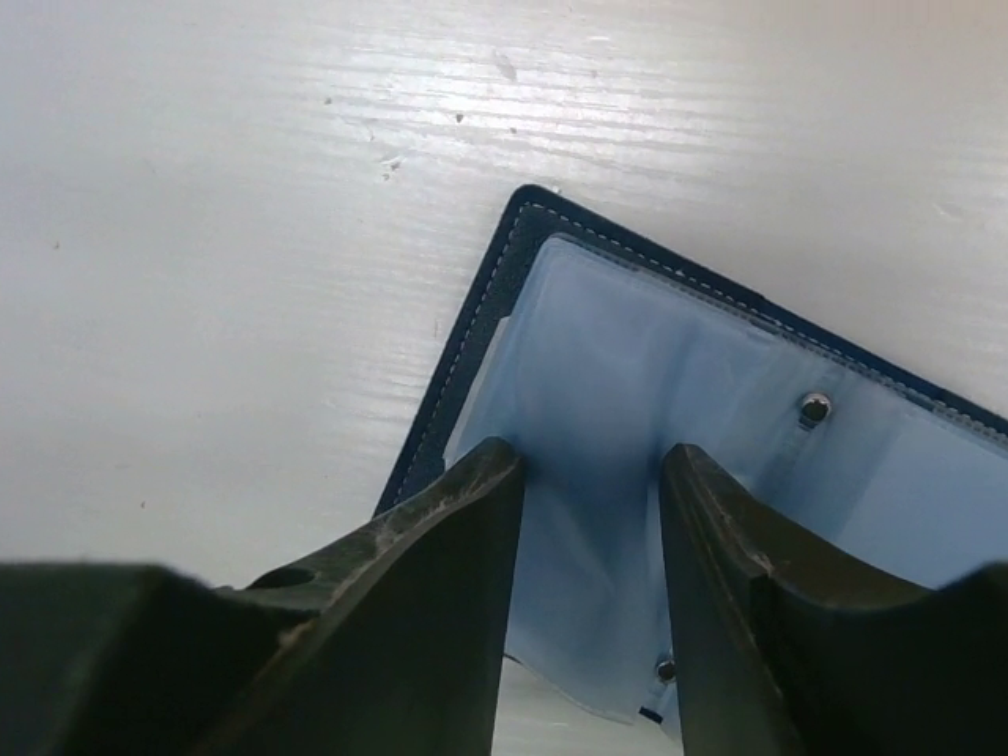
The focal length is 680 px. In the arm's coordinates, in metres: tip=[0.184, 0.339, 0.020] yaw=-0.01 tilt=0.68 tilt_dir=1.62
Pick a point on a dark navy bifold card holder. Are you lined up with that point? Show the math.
Dark navy bifold card holder: at (618, 358)
Spot straight below the gripper: (589, 458)
Offset right in the image ≈ 0.006 m
Offset up in the image ≈ 0.024 m
Image right, in the arm's axes = (cos(yaw), sin(yaw)) = (cos(-0.01), sin(-0.01)) = (1.000, -0.010)
Image up, in the arm's axes = (-sin(yaw), cos(yaw)) = (0.010, 1.000)
Move = offset right × image right + offset up × image up = 0.006 × (1.000, -0.010) + 0.024 × (0.010, 1.000) = (0.006, 0.024) m
Target = tip + move = (0.184, 0.339) + (0.006, 0.024) = (0.190, 0.363) m
Length of the move = √(0.006² + 0.024²) = 0.025 m
Lined up (within 0.02 m)? 0.025 ≥ 0.02, so no
